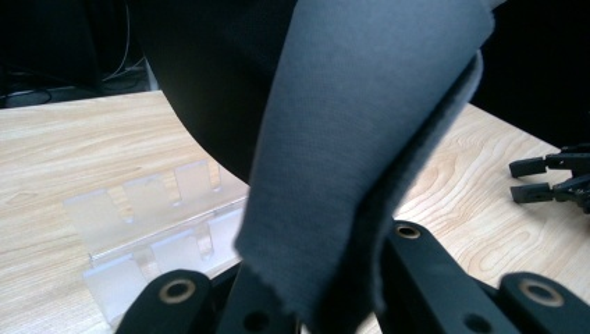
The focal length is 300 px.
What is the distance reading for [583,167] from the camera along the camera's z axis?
40.9cm

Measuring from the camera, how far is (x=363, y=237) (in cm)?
6.9

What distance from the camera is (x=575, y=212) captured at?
49.5cm

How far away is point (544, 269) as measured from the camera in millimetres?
387

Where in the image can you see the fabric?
(345, 120)

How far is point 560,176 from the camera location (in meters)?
0.553
